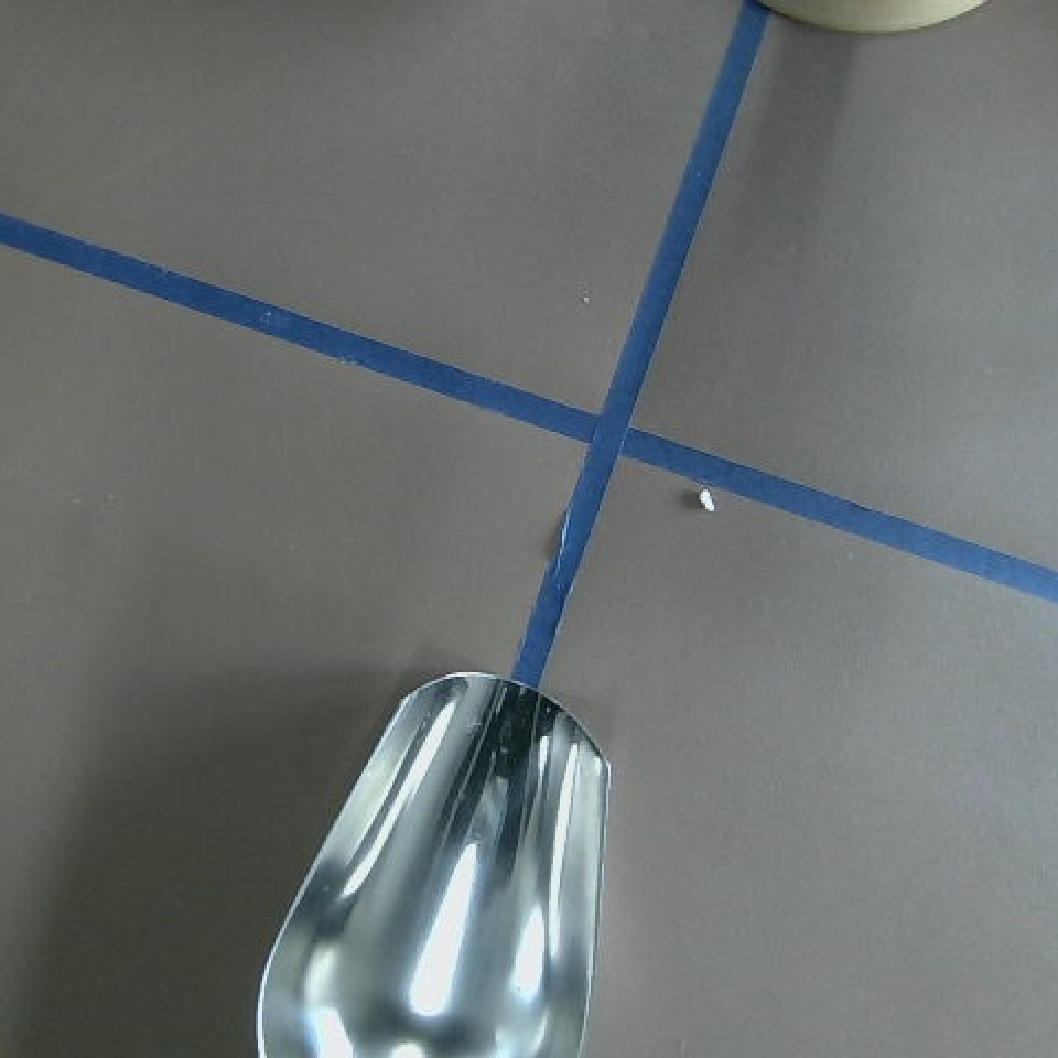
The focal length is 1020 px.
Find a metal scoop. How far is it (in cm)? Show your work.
Position in the image: (435, 937)
Edges: (317, 861), (600, 884)
Apparent size = sqrt((600 - 317)^2 + (884 - 861)^2) = 284 px
True size ≈ 9.1 cm
Depth = focal length * true size / apparent size = 1020 * 9.1 / 284 = 32.7 cm
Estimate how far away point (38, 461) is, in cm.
34.4
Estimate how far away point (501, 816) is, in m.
0.32
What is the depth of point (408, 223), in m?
0.35
